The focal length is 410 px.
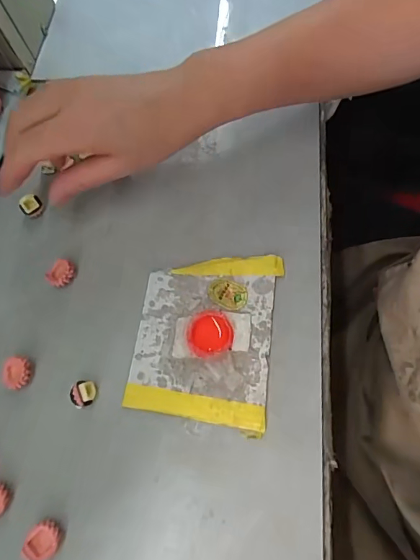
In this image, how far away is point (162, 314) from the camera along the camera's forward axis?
28.9 centimetres

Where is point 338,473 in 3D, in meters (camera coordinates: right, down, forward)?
(0.122, 0.180, 0.399)

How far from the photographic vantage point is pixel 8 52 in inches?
14.00

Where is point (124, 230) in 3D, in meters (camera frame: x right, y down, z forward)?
(-0.065, -0.038, 0.310)

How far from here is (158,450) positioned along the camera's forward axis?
263mm

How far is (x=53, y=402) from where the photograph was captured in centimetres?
27.7

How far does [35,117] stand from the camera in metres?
0.257

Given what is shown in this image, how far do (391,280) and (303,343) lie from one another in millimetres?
92

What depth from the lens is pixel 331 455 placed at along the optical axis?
256mm

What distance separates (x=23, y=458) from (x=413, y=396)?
244 millimetres

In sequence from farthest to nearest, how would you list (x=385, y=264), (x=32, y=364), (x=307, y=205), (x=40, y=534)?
(x=385, y=264)
(x=307, y=205)
(x=32, y=364)
(x=40, y=534)

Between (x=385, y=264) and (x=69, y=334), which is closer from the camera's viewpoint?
(x=69, y=334)

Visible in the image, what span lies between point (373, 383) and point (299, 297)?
13.0 cm

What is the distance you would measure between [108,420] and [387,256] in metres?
0.346

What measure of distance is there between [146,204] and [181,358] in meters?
0.122

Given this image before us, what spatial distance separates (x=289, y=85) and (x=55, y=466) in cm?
29.0

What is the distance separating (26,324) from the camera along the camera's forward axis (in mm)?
295

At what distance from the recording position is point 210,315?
280 mm

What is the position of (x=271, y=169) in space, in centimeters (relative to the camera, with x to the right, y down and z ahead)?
(5.0, -9.0, 32.5)

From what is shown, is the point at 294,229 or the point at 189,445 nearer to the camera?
the point at 189,445

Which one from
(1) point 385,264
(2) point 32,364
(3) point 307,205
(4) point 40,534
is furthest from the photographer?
(1) point 385,264

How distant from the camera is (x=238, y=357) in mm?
271
